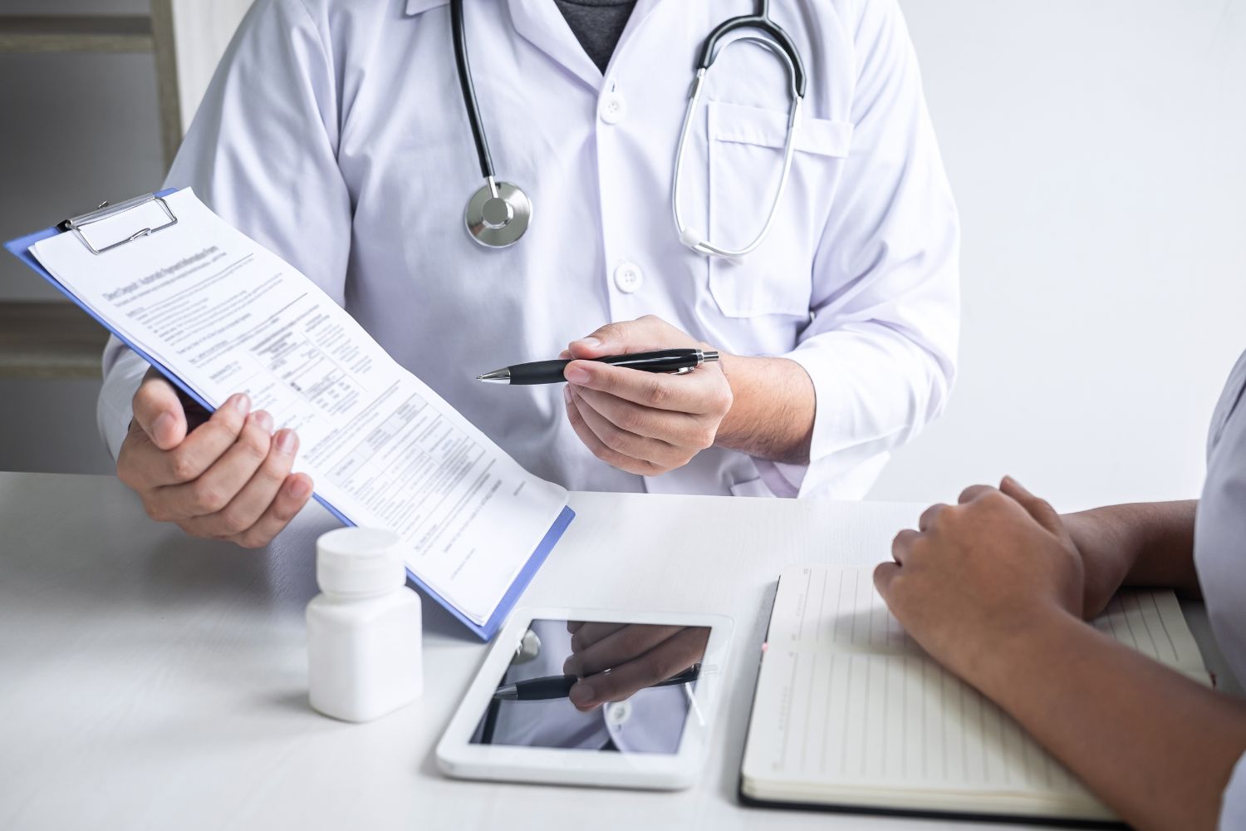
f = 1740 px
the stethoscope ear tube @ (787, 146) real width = 7.5cm
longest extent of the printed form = 28.7cm
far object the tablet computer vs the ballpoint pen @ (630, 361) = The ballpoint pen
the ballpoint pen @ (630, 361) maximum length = 13.5cm
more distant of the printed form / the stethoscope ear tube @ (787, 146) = The stethoscope ear tube
